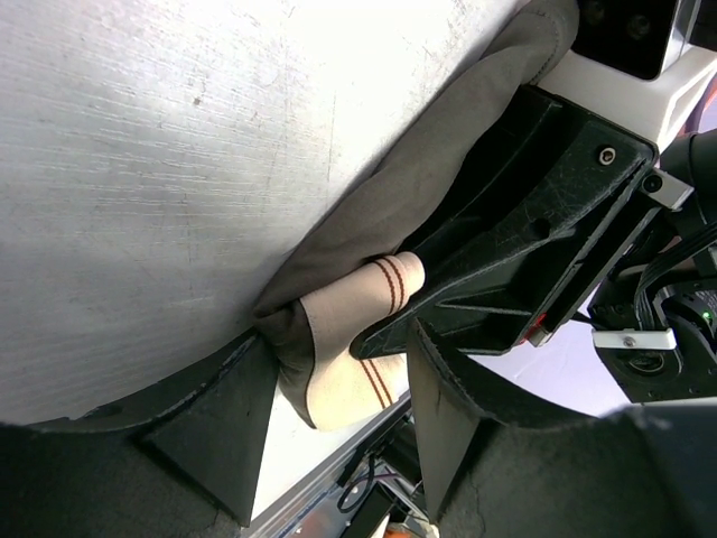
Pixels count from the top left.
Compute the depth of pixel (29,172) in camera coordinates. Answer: Estimated at 6.4 cm.
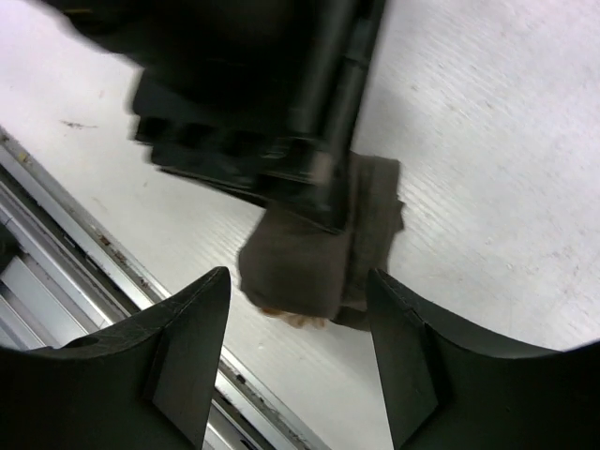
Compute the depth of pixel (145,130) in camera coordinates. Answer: Estimated at 13.1 cm.
